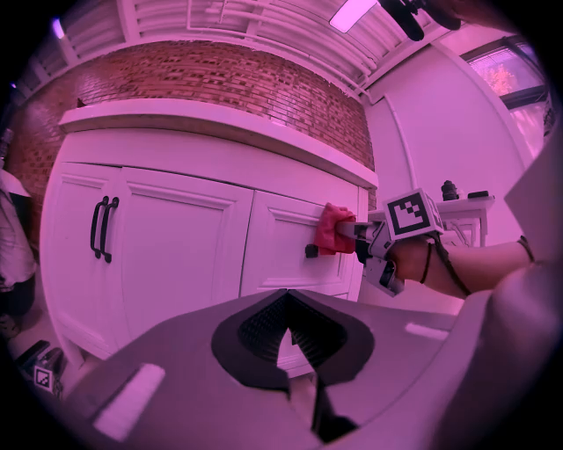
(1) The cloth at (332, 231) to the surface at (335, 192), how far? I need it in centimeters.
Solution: 11.6 centimeters
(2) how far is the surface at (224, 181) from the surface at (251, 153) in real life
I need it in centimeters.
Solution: 8.5 centimeters
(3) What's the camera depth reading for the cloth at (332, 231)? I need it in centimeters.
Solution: 28.7 centimeters
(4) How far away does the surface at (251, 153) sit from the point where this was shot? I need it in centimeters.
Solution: 26.1 centimeters
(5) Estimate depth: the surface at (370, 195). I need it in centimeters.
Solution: 116.5 centimeters
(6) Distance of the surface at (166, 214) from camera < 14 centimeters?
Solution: no
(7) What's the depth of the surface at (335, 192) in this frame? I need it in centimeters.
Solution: 33.6 centimeters
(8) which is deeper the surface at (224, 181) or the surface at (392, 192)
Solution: the surface at (392, 192)
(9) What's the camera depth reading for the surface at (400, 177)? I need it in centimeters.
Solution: 101.3 centimeters
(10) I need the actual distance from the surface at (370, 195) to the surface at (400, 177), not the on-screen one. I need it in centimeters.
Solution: 37.0 centimeters
